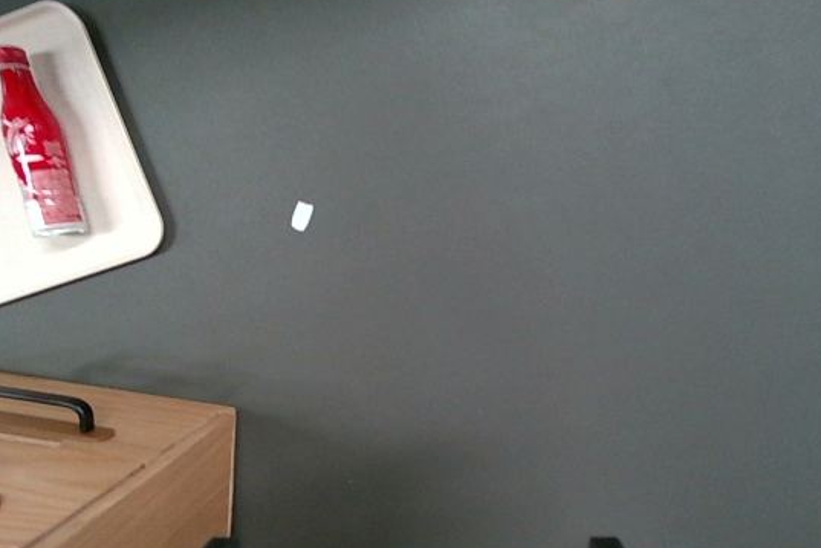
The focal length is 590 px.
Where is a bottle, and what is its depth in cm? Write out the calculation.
Pixel: (35, 146)
Edge pixels: (7, 47), (62, 233)
Span in the image = sqrt((62 - 7)^2 + (233 - 47)^2) = 194 px
Real span: about 18.6 cm
Depth = focal length * real span / span in the image = 590 * 18.6 / 194 = 56.6 cm
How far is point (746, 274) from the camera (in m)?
0.618
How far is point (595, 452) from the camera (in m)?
0.673
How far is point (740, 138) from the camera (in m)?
0.588
